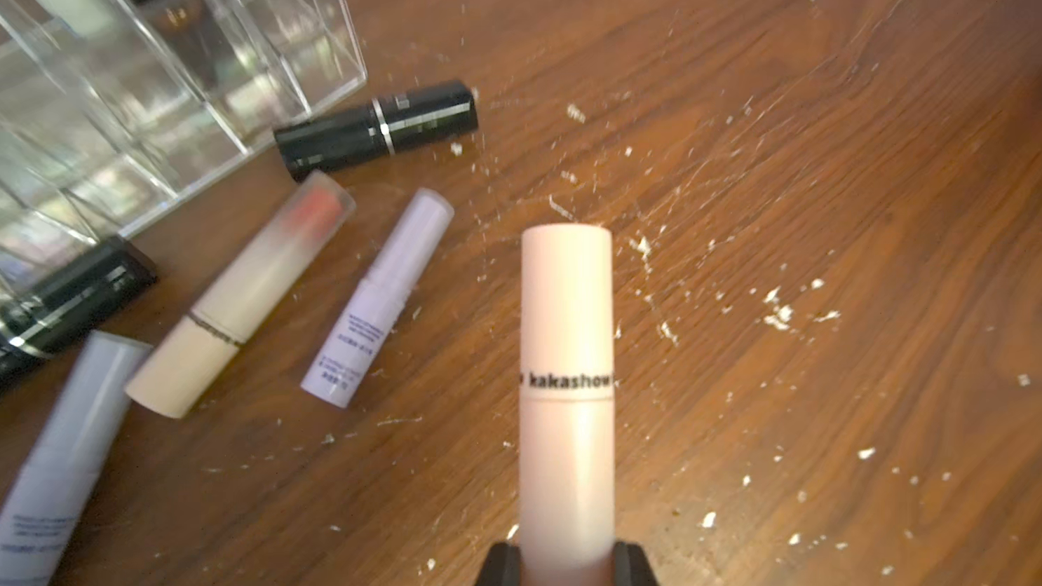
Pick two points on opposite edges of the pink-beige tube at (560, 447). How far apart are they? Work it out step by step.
True span ~ 1.7 cm
Edges: (519, 447), (612, 447)
Span in the image = 612 - 519 = 93 px
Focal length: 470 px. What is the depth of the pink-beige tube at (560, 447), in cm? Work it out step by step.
Depth = focal length * true span / span in the image = 470 * 1.7 / 93 = 8.6 cm
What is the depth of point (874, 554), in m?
0.20
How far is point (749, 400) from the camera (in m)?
0.20
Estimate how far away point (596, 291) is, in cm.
8.6
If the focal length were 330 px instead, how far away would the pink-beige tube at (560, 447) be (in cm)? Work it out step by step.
Depth = focal length * true span / span in the image = 330 * 1.7 / 93 = 6.0 cm
